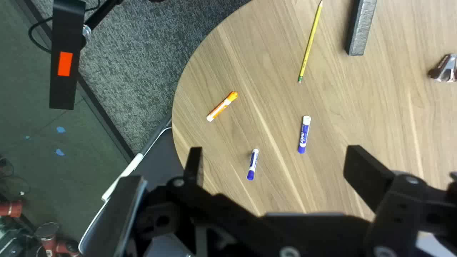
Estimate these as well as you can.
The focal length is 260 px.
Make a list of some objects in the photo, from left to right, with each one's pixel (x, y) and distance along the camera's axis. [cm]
orange marker: [233, 95]; 70.3 cm
blue marker: [254, 155]; 77.1 cm
blue marker: [306, 119]; 69.9 cm

